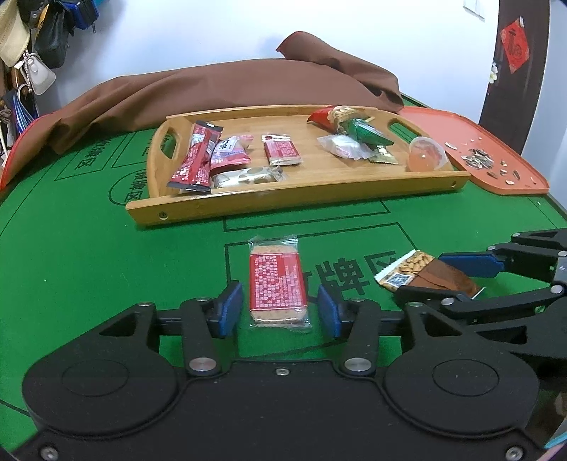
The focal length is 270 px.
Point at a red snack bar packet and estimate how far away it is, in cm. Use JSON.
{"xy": [278, 284], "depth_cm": 16.5}
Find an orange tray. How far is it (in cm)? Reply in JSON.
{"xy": [443, 124], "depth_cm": 49.1}
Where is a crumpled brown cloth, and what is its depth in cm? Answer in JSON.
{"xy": [213, 89], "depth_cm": 41.0}
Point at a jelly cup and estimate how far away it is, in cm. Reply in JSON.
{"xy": [425, 156], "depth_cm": 26.9}
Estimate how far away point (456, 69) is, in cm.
91.6
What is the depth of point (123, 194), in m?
0.258
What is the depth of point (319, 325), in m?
0.154
